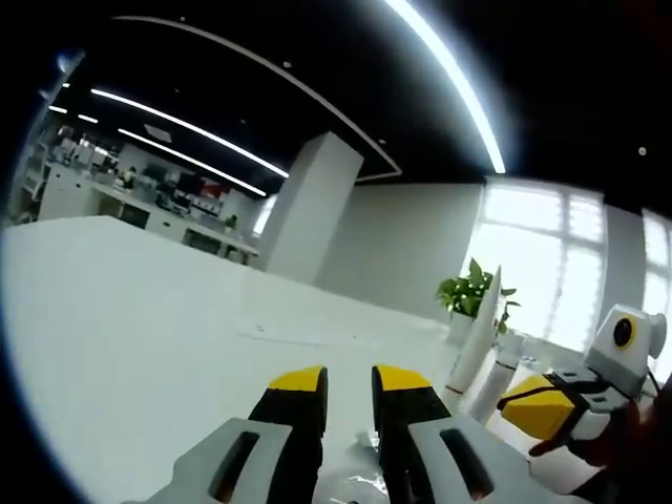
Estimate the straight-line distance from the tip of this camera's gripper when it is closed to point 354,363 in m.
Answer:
0.193

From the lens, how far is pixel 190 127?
2990 millimetres

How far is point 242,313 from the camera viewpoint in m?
0.316

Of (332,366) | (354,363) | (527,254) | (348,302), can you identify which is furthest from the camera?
(527,254)

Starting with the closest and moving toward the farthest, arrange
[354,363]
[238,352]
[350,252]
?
[238,352] → [354,363] → [350,252]

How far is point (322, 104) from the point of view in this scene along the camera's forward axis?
2.166m

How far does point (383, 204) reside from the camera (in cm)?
348.4

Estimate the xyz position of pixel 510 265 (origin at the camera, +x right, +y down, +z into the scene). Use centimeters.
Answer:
(175.6, -1.0, 191.8)

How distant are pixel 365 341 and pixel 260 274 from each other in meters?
0.522

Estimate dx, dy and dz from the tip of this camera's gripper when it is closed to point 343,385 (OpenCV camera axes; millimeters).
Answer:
(-1, 80, 94)

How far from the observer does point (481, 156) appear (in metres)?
2.141

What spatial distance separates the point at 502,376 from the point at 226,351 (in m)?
0.286

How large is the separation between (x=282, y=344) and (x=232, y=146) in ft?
15.664

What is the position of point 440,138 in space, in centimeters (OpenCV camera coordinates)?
(112.6, -153.7, 218.8)

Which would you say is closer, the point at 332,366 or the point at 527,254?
the point at 332,366

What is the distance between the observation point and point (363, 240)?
3.527 metres

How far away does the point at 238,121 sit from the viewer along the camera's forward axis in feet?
9.456

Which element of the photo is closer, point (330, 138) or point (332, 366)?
point (332, 366)

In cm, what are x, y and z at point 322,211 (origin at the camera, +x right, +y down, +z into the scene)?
(-30.6, -69.8, 279.2)

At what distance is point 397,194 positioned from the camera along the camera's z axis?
10.960ft

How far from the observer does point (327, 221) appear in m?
2.849

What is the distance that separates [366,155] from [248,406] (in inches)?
136.71

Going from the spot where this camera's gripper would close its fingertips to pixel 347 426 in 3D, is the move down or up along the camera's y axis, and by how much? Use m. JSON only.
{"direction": "down", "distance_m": 0.079}

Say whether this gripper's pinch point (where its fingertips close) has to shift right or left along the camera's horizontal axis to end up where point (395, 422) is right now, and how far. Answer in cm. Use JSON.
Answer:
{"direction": "right", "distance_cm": 1.8}

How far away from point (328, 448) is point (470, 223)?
278.4 centimetres

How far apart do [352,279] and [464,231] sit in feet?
5.948

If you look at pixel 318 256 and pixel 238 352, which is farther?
pixel 318 256
